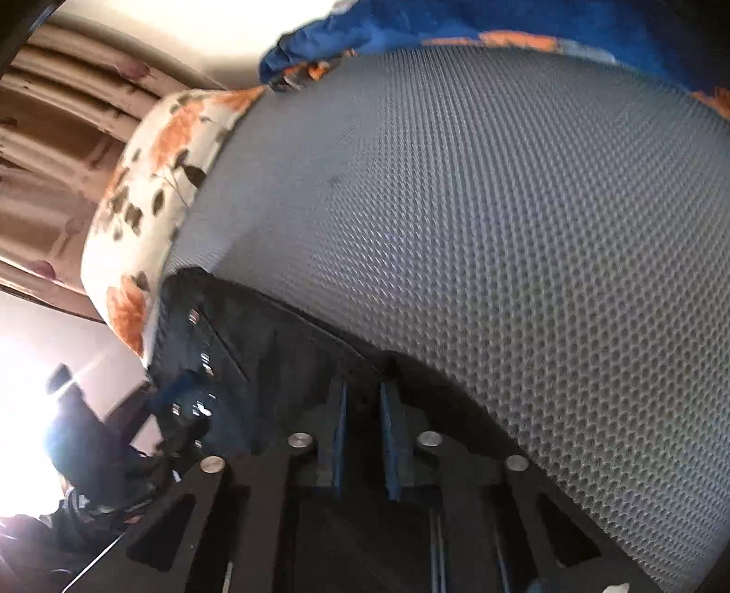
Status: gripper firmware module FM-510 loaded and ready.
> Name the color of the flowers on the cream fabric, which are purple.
They're orange, not purple.
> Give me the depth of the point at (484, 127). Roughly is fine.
15 centimetres
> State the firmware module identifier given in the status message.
FM-510
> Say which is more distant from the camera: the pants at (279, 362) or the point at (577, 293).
the pants at (279, 362)
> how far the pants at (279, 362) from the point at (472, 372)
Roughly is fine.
11 centimetres
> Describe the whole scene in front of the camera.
A dark gripper reaches toward a black garment lying on a grey textured surface. Patterned fabrics lie along the far edges, and pinkish-brown draped material hangs at the upper left. Bright light glares in from the left side.
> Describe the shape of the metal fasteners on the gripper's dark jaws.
They are small and round.
